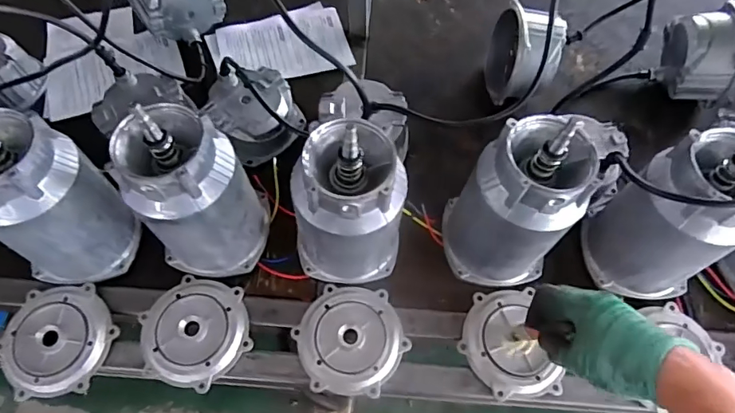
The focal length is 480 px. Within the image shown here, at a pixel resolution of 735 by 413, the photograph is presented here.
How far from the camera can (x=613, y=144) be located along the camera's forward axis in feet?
2.113

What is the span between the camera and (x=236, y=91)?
0.665m

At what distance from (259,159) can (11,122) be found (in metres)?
0.289

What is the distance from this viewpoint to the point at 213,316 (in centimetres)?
58.1

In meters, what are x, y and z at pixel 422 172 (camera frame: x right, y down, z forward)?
(0.079, -0.049, 0.692)

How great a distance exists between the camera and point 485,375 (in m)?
0.560

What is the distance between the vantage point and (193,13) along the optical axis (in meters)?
0.752

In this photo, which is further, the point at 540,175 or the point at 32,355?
the point at 32,355

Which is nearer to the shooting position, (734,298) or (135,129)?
(135,129)

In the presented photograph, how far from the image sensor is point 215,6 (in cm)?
76.2

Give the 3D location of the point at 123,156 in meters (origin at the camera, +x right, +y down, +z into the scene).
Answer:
(-0.238, -0.049, 0.465)

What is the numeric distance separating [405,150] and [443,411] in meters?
0.900

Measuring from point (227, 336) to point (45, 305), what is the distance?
232 mm

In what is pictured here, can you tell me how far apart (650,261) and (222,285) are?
0.520 meters

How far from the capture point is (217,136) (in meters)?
0.511

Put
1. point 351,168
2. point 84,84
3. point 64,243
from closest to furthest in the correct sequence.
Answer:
point 351,168
point 64,243
point 84,84

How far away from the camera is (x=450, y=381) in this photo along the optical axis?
57.3 centimetres

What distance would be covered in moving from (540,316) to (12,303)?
0.687 m

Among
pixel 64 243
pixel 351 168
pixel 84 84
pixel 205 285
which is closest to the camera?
pixel 351 168

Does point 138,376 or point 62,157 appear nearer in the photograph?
point 62,157

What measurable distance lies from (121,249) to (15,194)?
0.551ft

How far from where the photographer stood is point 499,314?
0.584 m

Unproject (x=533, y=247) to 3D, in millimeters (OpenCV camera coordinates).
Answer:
(193, 48, 553)
